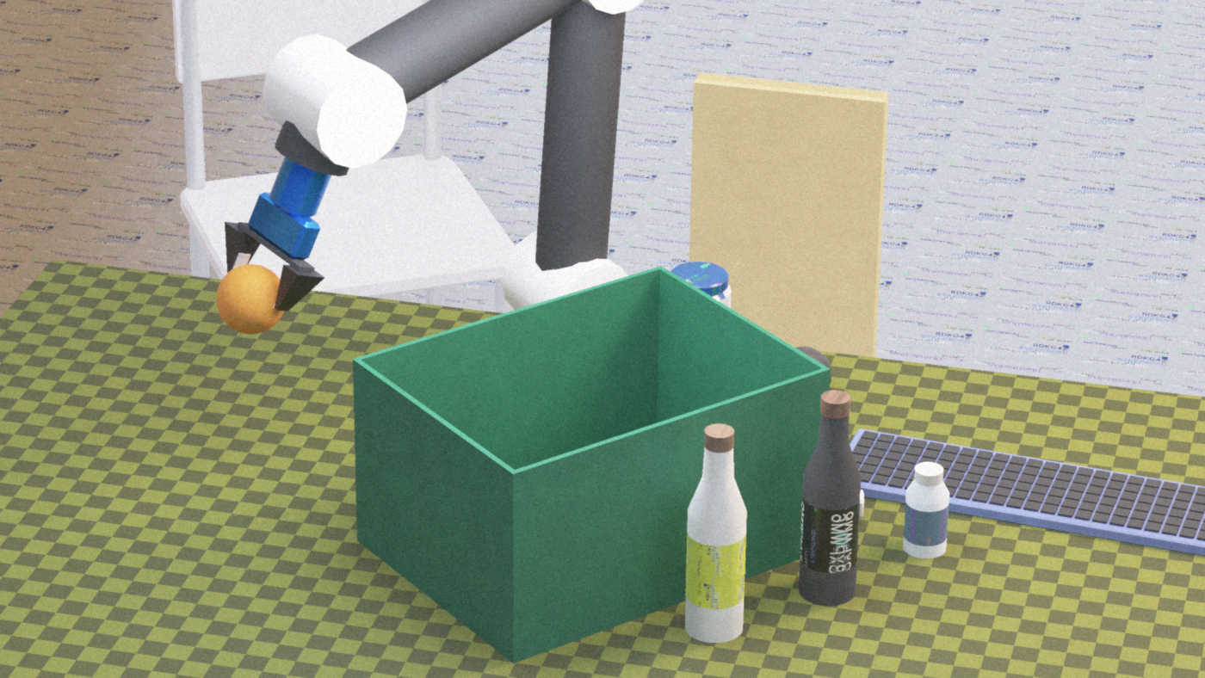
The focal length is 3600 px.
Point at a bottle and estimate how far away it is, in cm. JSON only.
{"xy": [926, 513], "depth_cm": 382.5}
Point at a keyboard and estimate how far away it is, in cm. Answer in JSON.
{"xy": [1039, 491], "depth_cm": 394.8}
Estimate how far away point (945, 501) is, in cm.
382.8
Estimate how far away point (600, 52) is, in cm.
402.0
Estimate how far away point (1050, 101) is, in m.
7.072
